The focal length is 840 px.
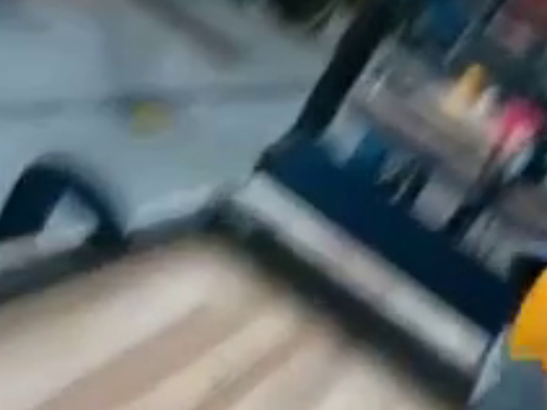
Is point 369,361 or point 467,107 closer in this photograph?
point 369,361

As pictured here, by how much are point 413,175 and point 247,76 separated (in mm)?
3123

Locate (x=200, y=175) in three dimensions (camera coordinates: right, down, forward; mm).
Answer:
(-252, -109, 3335)

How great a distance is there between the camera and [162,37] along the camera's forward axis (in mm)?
4611

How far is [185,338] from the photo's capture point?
0.629 meters

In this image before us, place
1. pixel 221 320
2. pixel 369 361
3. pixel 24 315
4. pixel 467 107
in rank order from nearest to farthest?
pixel 24 315
pixel 221 320
pixel 369 361
pixel 467 107

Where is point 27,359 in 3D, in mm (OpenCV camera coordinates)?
(-138, 91, 533)

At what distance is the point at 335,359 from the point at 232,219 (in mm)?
178

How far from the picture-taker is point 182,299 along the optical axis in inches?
26.54

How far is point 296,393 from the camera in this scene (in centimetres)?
63.4

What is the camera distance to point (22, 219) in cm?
69.1

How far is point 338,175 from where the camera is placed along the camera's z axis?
1.765 m

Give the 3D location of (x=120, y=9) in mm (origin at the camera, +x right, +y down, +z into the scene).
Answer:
(-739, -994, 4677)

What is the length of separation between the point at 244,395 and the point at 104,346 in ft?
0.323

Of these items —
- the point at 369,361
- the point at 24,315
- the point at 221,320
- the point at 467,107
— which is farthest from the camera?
the point at 467,107

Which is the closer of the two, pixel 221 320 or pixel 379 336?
pixel 221 320

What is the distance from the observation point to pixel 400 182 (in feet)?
5.992

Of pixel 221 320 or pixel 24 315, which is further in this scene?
pixel 221 320

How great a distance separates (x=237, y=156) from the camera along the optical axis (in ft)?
12.085

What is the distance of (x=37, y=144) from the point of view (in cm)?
290.8

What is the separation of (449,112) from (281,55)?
3528mm

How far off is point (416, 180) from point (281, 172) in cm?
28.6

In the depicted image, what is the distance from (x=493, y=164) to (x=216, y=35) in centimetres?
368.3
